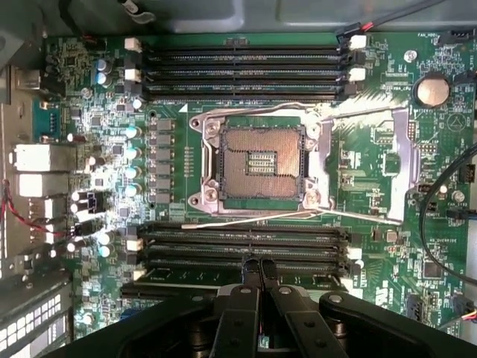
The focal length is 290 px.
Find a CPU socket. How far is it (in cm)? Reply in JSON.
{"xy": [257, 161], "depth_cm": 20.6}
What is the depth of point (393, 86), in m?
0.198
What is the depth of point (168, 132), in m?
0.210
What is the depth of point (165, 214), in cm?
21.4
